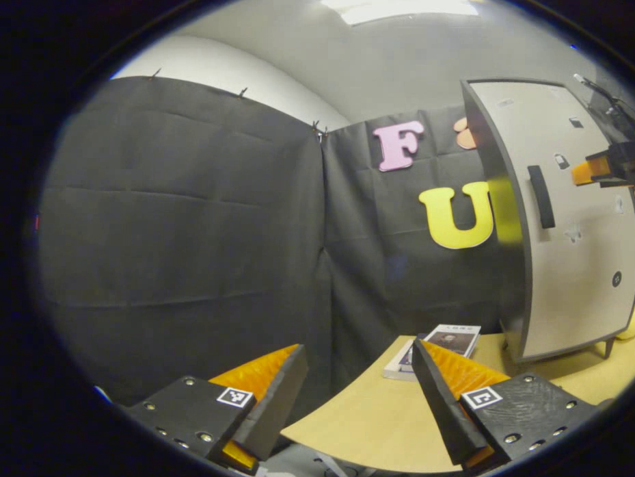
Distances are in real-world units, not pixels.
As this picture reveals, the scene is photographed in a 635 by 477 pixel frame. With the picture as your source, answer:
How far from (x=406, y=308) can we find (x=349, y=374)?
652 millimetres

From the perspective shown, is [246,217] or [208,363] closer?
[208,363]

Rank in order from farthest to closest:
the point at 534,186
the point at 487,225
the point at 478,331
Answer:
1. the point at 487,225
2. the point at 478,331
3. the point at 534,186

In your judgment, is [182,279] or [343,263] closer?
[182,279]

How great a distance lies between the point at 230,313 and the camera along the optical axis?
2.435 ft

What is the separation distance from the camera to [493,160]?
0.434 metres

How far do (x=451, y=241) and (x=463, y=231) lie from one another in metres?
0.079

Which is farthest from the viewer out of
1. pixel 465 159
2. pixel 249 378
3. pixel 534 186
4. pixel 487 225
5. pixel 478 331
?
pixel 465 159

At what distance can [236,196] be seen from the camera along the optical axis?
881 mm

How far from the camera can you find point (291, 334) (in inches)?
35.80

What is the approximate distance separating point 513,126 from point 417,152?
29.67 inches

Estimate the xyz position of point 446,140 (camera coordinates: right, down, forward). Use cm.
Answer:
(67.2, -62.4, 93.1)

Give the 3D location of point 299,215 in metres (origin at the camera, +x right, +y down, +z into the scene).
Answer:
(-0.094, -0.132, 1.126)

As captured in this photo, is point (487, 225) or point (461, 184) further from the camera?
point (461, 184)

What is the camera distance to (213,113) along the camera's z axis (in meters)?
0.816

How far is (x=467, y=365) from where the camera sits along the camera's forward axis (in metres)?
0.083

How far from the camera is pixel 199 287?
68.4cm

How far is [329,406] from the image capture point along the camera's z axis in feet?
1.500

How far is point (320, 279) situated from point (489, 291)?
0.846 meters

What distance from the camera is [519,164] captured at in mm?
308

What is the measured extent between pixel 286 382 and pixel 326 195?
4.092 feet

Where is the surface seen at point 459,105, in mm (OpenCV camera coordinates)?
(812, -959, 887)

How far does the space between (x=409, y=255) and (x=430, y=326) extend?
0.429 meters
